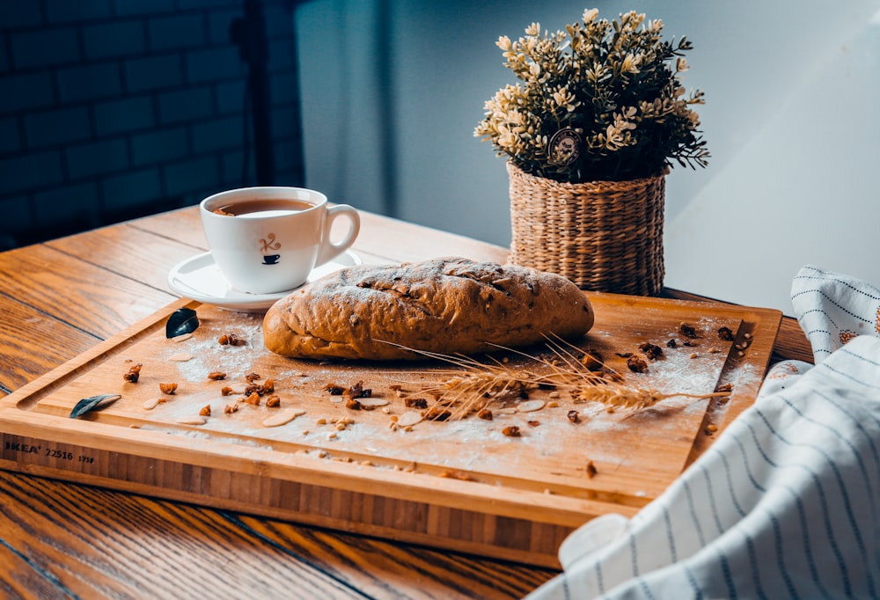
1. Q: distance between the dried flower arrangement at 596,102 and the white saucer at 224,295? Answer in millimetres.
330 millimetres
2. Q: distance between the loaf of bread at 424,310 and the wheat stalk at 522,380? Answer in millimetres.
93 millimetres
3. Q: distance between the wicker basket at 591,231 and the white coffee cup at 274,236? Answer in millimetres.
251 millimetres
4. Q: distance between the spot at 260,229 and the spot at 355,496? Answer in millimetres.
291 millimetres
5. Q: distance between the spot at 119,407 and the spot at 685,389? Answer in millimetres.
385 millimetres
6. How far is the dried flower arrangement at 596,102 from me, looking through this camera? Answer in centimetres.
102.3 centimetres
